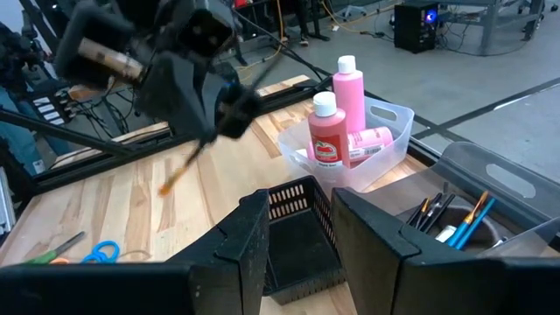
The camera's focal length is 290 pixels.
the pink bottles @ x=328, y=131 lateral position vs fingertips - 5.2 cm right.
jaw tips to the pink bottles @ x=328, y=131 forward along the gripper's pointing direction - 25.3 cm.
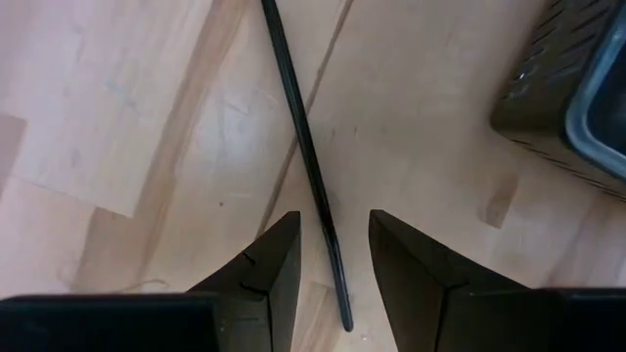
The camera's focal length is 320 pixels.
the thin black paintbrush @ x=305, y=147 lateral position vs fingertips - 1.2 cm left.
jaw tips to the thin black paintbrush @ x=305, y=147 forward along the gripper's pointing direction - 2.3 cm.
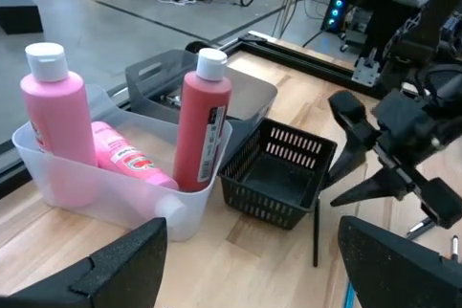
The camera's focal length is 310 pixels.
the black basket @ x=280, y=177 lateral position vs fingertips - 6.7 cm right.
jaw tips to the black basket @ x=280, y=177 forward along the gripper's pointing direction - 31.4 cm.
